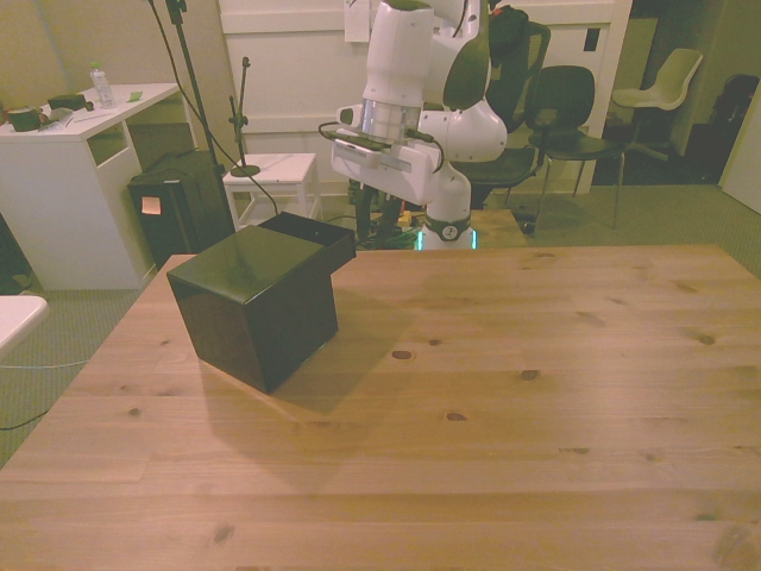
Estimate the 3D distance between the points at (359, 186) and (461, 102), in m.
0.198
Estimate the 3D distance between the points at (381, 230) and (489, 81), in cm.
27.2
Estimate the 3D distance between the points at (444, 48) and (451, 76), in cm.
4.2
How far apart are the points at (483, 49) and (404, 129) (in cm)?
17.0
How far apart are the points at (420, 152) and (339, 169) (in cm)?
17.0
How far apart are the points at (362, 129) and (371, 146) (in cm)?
2.8
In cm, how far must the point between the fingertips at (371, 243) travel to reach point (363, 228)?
2.7
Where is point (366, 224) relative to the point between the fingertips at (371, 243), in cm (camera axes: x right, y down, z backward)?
-0.8, -3.1, 0.1
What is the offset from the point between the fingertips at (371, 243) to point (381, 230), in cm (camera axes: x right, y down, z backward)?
1.6, -1.7, 3.7
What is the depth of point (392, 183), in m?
0.680
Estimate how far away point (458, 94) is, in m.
0.688
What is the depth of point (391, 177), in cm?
67.9
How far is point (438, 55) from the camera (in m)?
0.673
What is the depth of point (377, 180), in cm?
70.0
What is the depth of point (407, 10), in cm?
59.0
